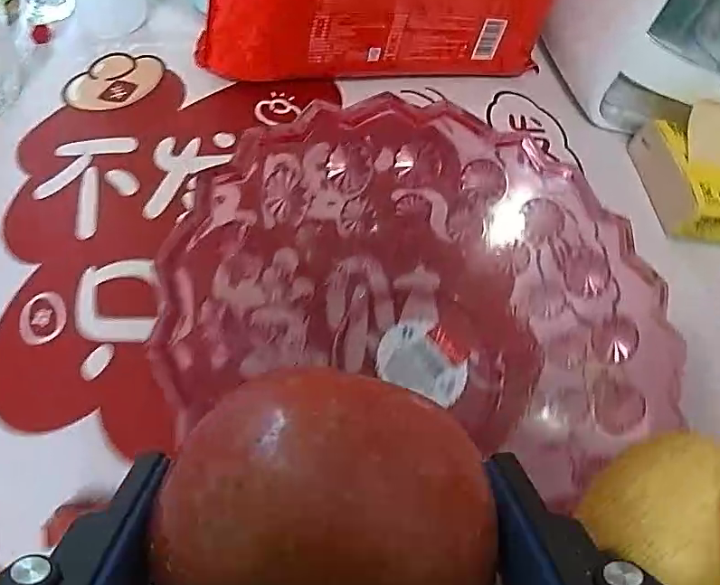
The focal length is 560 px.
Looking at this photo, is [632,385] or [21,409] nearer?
[21,409]

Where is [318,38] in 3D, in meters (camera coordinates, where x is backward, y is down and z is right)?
(-0.360, -0.178, -0.026)

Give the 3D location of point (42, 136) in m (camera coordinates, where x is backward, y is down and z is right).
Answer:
(-0.326, -0.110, -0.214)

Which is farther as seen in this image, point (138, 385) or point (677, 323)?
point (677, 323)

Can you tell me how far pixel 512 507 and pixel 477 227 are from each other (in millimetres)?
263

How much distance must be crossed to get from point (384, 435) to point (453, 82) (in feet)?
1.375

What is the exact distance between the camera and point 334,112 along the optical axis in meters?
0.303

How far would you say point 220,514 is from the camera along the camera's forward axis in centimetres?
7.6

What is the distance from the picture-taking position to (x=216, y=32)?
0.350 metres

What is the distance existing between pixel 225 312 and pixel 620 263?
0.226m

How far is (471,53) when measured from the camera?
42.2 centimetres

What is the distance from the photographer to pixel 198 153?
34.7 centimetres

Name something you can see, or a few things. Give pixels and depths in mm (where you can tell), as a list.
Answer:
- pink glass fruit bowl (414, 215)
- yellow tissue box (717, 174): 400 mm
- red apple (324, 536): 74 mm

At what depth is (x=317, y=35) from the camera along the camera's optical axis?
35.9cm

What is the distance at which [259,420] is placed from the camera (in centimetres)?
8.4

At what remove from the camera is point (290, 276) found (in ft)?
1.018

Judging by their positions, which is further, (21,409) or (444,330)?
(444,330)

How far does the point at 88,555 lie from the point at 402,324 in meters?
0.254
